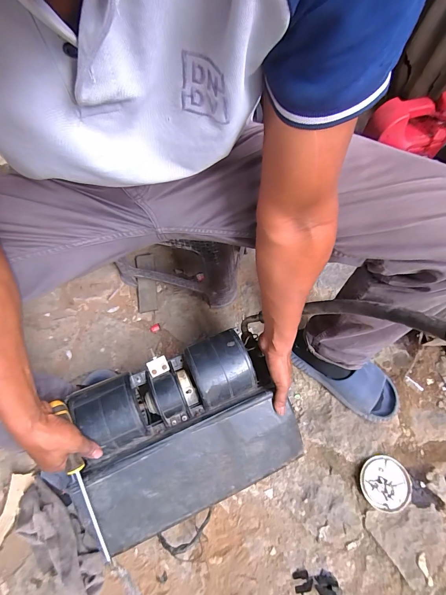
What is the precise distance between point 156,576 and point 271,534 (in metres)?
0.243

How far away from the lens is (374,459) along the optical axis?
2.215 feet

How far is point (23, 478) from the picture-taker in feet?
2.127

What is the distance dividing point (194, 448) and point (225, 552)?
0.278 metres

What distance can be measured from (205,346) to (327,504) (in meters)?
0.436

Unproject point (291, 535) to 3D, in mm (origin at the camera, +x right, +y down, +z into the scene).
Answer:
(143, 495, 638)

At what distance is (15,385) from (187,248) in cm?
34.9

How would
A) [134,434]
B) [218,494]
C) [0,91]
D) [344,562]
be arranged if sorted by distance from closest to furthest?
1. [0,91]
2. [134,434]
3. [218,494]
4. [344,562]

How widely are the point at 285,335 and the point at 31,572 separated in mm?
685

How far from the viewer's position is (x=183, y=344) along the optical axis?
0.775m

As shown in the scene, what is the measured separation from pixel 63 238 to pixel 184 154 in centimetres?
21.0

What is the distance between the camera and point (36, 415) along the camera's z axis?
15.63 inches

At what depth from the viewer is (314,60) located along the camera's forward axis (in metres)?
0.192

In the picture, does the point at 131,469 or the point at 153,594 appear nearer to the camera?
the point at 131,469

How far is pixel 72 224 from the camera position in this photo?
0.401 meters

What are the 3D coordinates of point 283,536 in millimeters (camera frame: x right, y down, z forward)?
(126, 496, 639)

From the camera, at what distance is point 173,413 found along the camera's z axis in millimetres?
544

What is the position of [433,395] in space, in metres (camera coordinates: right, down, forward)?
(0.508, 0.237, 0.741)

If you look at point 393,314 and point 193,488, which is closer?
point 393,314

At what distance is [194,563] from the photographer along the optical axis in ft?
2.005

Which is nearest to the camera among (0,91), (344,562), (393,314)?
(0,91)

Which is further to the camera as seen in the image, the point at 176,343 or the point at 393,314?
the point at 176,343

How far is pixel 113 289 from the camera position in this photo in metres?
0.841
